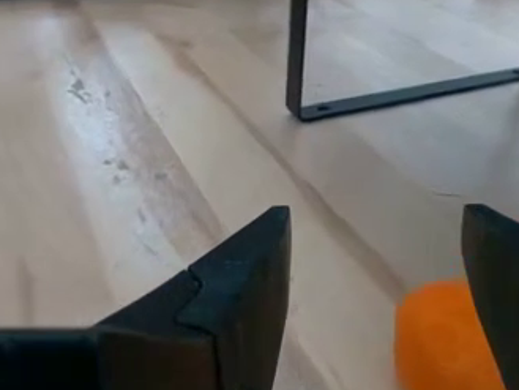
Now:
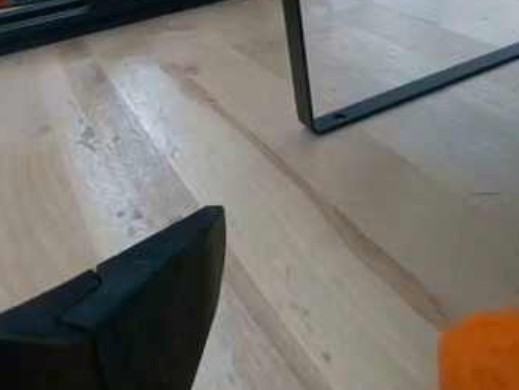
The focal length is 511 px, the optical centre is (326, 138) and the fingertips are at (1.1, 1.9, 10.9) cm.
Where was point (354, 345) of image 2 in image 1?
[318, 301]
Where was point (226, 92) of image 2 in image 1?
[217, 69]
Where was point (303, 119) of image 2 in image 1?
[291, 105]
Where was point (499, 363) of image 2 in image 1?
[451, 321]
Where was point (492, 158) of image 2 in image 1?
[458, 166]
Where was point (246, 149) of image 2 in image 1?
[233, 123]
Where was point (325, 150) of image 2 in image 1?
[307, 136]
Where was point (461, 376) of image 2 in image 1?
[417, 328]
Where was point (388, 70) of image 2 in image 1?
[373, 75]
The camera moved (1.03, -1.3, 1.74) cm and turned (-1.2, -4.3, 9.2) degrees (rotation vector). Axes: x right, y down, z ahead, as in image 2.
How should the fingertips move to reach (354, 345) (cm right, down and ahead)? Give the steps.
Match in image 1: (318, 301)
Lens distortion: small
Without the rotation = (318, 301) rotated by (1.2, 4.3, -9.2) degrees = (381, 286)
Parallax in y = 286 - 345 = -59 px
Pixels from centre = 286 - 138 = 148 px
Depth = (focal length * move down - pixels from centre * move ahead) / parallax = (511 * (-1.3) - 148 * 1.74) / (-59) = (-664.3 - 257.52) / (-59) = -921.82 / (-59) = 15.6 cm
Right of the camera = (x - centre x) * depth / focal length = (354 - 326) * 15.6 / 511 = 0.9 cm
Down from the camera = (y - centre y) * depth / focal length = (345 - 138) * 15.6 / 511 = 6.3 cm
From the fingertips = (right, down, depth) - fingertips = (0.9, 6.3, 15.6) - (1.1, 1.9, 10.9) = (-0.2, 4.4, 4.7) cm
Would the fingertips close on that exact spot? no
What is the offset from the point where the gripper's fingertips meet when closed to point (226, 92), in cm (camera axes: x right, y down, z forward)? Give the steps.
Match in image 1: (217, 69)
Lens distortion: small
Without the rotation = (217, 69) rotated by (1.2, 4.3, -9.2) degrees = (246, 74)
Parallax in x = 246 - 226 = 20 px
Pixels from centre = 246 - 326 = -80 px
Depth = (focal length * move right - pixels from centre * move ahead) / parallax = (511 * 1.03 - (-80) * 1.74) / 20 = (526.33 - (-139.2)) / 20 = 665.53 / 20 = 33.3 cm
Right of the camera = (x - centre x) * depth / focal length = (226 - 326) * 33.3 / 511 = -6.5 cm
Down from the camera = (y - centre y) * depth / focal length = (92 - 138) * 33.3 / 511 = -3.0 cm
From the fingertips = (right, down, depth) - fingertips = (-6.5, -3.0, 33.3) - (1.1, 1.9, 10.9) = (-7.6, -4.9, 22.4) cm
Would the fingertips close on that exact spot? no
